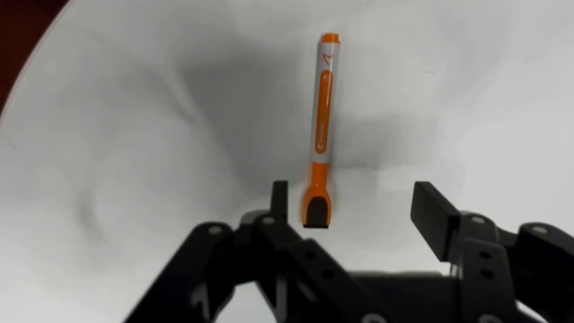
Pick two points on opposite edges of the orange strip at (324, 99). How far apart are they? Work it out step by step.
True size ≈ 4.9 cm
Endpoints: (320, 153), (327, 70)
Apparent size = sqrt((327 - 320)^2 + (153 - 70)^2) = 83 px
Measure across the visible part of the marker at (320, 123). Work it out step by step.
True size ≈ 11.8 cm
Endpoints: (315, 228), (325, 33)
Apparent size = sqrt((325 - 315)^2 + (228 - 33)^2) = 195 px
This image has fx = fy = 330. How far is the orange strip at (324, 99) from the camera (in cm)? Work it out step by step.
Distance = focal length * true size / apparent size = 330 * 4.9 / 83 = 19.5 cm
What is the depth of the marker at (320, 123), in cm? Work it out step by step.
Distance = focal length * true size / apparent size = 330 * 11.8 / 195 = 20.0 cm
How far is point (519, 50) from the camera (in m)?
0.198
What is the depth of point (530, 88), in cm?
20.5
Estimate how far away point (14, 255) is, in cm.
21.9
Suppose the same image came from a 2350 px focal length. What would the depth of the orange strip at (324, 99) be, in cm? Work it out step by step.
Distance = focal length * true size / apparent size = 2350 * 4.9 / 83 = 138.7 cm
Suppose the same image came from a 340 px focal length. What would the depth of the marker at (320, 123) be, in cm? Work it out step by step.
Distance = focal length * true size / apparent size = 340 * 11.8 / 195 = 20.6 cm
